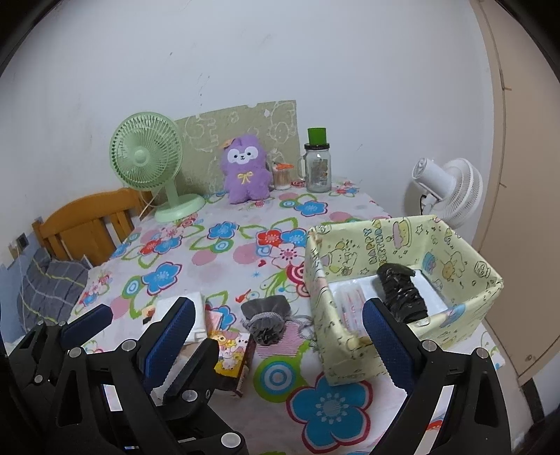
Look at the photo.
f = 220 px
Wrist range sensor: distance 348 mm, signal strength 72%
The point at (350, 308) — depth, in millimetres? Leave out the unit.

252

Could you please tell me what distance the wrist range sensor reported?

348 mm

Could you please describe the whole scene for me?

A table covered with a colourful floral cloth stands in a room with pale walls, with a green fan, a purple plush toy and a glass jar towards the back. A patterned bin holding a few items sits on the right side of the table, and several small objects lie near the middle. Black gripper parts fill the lower corners, and a wooden chair and a white fan can be seen beyond the table.

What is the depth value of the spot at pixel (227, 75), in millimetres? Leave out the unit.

525

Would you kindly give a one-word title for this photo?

Tabletop

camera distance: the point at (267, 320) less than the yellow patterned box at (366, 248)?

Yep

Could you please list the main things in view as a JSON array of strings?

["green fan", "white fan", "purple plush toy", "glass jar with a green lid", "patterned bin", "floral tablecloth", "wooden chair", "black gripper parts"]

